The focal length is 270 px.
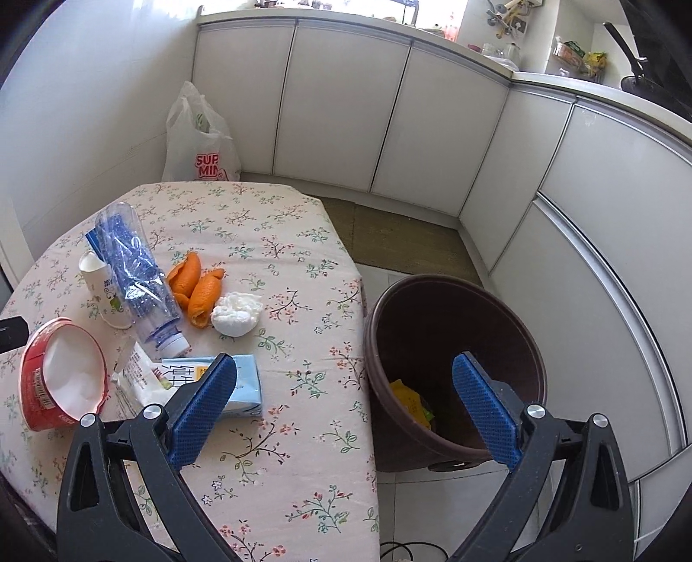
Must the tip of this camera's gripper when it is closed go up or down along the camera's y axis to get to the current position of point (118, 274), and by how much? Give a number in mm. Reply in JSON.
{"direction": "up", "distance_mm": 45}

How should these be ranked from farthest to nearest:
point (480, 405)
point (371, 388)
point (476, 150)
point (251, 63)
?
point (476, 150) → point (251, 63) → point (371, 388) → point (480, 405)

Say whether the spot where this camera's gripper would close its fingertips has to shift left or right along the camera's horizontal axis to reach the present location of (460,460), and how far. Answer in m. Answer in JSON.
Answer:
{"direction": "right", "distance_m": 0.107}

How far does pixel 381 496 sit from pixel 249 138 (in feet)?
3.851

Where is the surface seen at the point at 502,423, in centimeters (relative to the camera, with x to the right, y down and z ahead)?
(4.8, 4.4, 6.3)

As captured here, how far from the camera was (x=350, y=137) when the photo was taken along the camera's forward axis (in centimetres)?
88.9

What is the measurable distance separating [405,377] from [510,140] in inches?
33.03

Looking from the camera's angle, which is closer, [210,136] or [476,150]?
[210,136]

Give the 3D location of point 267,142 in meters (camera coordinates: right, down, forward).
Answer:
(-0.307, -0.544, 0.902)

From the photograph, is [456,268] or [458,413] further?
[456,268]

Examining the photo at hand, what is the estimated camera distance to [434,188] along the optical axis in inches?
39.45

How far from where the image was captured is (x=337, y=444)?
8.23 inches

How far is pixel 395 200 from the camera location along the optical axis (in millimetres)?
1068

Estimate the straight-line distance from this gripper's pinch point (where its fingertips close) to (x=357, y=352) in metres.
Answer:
0.167

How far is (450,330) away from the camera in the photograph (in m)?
0.419

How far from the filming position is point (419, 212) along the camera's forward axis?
1.101 meters

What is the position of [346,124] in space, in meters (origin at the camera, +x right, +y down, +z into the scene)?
(0.000, -0.574, 0.853)

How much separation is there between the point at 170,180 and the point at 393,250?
2.774ft

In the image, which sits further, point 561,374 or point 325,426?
point 561,374

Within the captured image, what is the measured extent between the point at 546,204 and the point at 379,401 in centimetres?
66.8

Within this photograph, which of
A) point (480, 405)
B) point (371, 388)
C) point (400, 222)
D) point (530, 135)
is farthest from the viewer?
point (400, 222)

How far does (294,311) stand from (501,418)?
0.271 meters

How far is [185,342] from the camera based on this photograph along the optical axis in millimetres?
225

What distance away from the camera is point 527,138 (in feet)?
1.995

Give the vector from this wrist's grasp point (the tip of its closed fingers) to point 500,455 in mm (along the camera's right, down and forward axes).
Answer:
(46, 17, -70)

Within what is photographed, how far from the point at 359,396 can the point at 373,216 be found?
2.981 ft

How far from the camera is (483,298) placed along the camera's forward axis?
370mm
